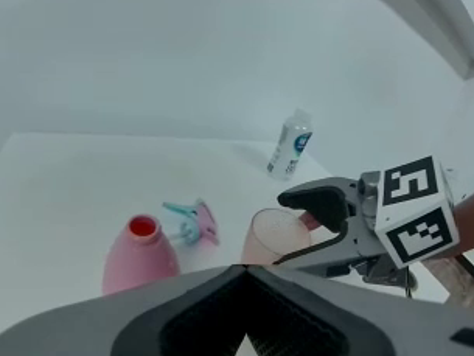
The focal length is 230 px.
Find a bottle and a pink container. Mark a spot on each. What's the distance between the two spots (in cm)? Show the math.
Bottle: pixel (296, 131), depth ≈ 51.5 cm
Pink container: pixel (140, 255), depth ≈ 16.9 cm
Difference across the image ≈ 23.8 cm
Depth difference = 51.5 - 16.9 = 34.6 cm
Distance = √(difference across the image² + depth difference²) = √(23.8² + 34.6²) = 42.0 cm
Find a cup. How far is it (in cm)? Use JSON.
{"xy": [278, 233], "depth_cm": 28.3}
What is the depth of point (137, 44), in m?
0.480
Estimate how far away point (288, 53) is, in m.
0.641
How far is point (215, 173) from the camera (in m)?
0.524
